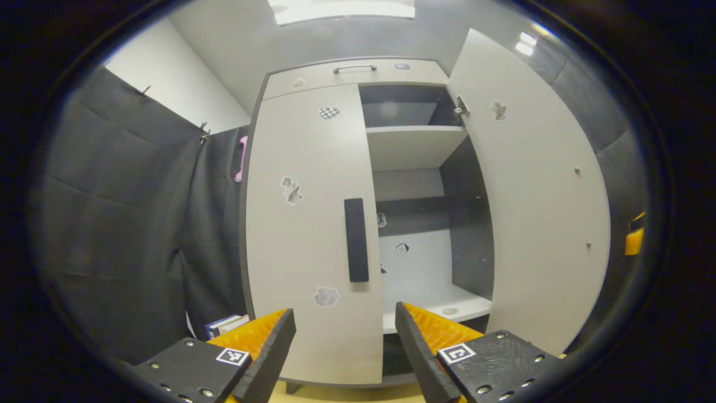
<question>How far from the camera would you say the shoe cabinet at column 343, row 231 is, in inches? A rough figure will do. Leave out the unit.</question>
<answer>14</answer>
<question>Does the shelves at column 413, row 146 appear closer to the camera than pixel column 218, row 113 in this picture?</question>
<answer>Yes</answer>
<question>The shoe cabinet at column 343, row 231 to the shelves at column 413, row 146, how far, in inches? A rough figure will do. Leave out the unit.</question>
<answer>13</answer>
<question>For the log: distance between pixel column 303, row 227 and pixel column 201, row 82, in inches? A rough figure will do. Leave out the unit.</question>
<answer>98</answer>
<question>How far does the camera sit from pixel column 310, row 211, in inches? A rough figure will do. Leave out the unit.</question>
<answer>15</answer>
